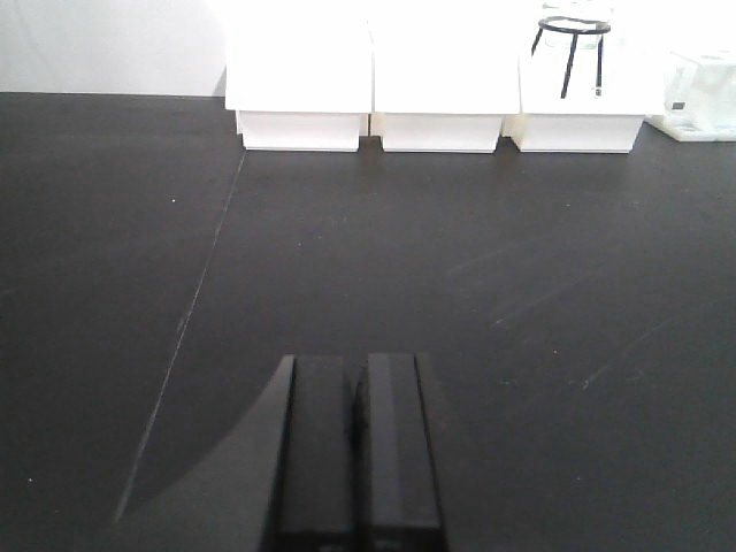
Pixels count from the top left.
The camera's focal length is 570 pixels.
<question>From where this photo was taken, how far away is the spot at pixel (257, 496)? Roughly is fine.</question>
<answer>About 0.07 meters from the camera.</answer>
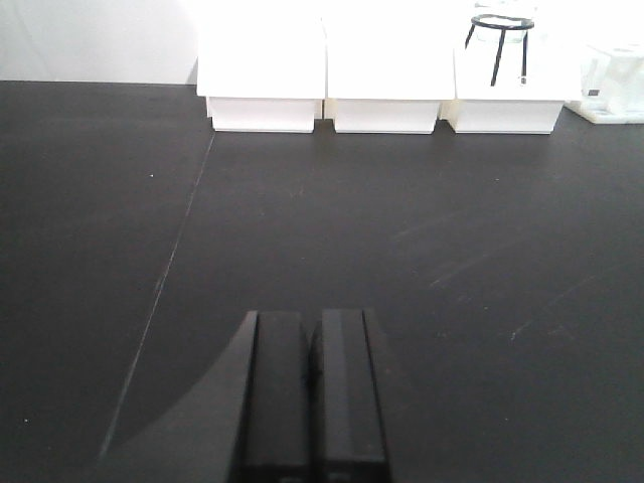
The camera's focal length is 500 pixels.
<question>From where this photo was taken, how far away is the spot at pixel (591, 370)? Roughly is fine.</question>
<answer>About 0.31 meters from the camera.</answer>
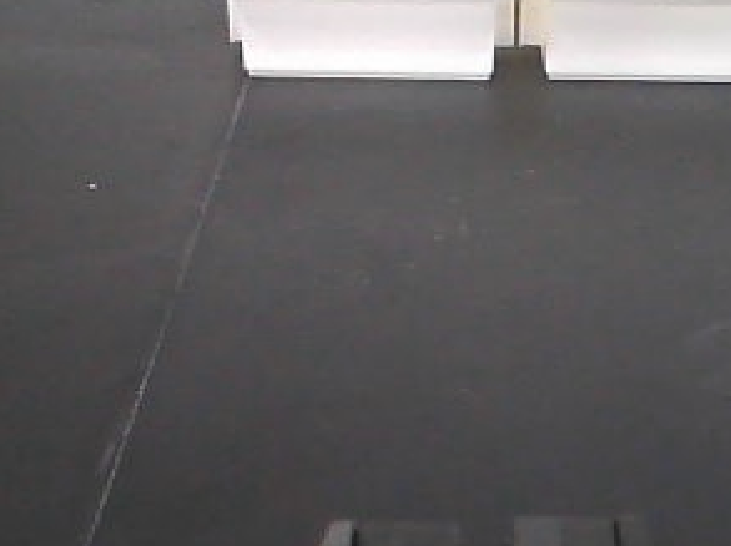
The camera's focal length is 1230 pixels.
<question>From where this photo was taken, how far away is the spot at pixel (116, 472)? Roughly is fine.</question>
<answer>About 0.37 meters from the camera.</answer>
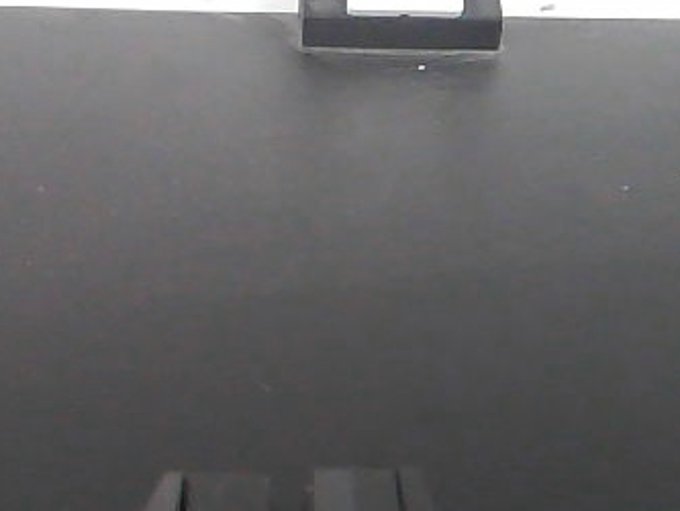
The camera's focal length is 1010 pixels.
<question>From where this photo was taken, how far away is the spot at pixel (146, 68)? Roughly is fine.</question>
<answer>About 0.68 meters from the camera.</answer>
